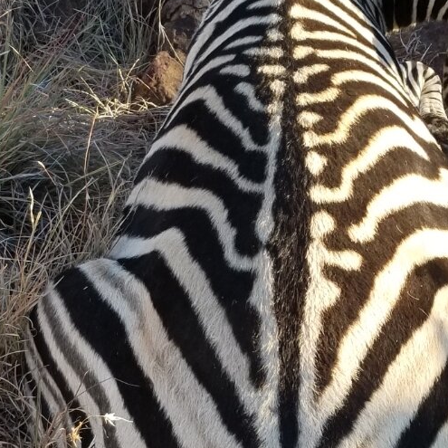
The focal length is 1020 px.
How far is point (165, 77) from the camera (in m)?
3.896
